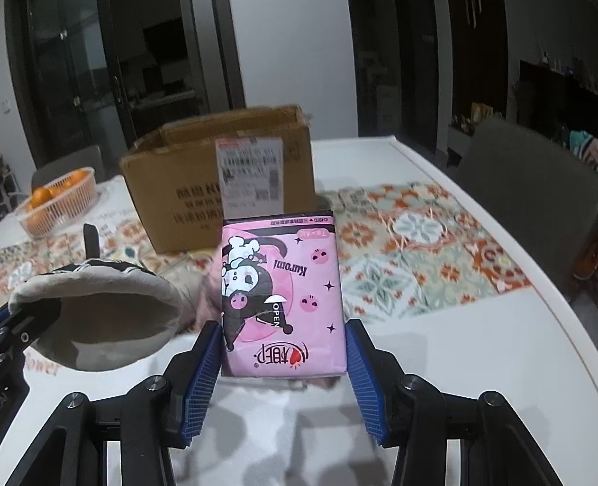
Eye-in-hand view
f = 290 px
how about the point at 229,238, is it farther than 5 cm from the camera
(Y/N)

Y.

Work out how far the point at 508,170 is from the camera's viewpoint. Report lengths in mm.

Around 418 mm.

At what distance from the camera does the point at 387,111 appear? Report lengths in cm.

Around 321.7 cm.

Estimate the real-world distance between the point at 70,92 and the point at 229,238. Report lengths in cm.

Around 204.8 cm.

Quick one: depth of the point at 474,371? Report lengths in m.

Around 0.204 m.

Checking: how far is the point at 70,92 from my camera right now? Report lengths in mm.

Around 1249 mm.

